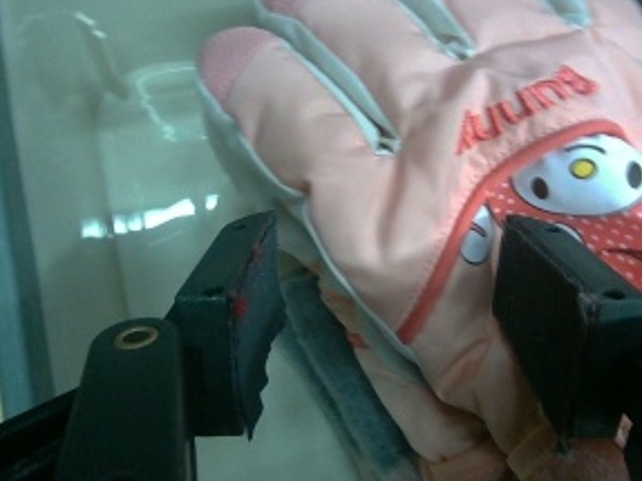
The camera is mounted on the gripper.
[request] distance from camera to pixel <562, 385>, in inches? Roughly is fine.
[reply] 3 inches
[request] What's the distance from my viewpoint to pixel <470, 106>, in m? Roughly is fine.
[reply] 0.09 meters
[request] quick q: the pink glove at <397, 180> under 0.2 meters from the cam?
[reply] yep
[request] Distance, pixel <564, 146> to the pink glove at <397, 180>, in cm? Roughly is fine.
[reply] 3 centimeters
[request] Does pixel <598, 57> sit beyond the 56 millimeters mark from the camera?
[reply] yep
